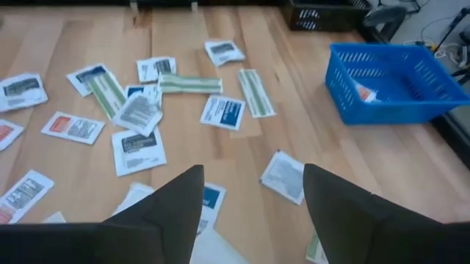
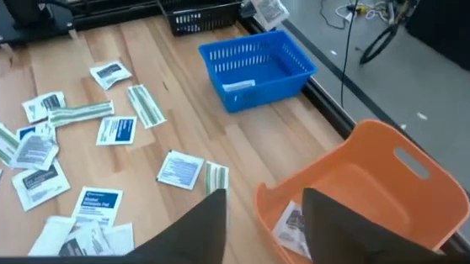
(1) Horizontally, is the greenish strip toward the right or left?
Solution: Left
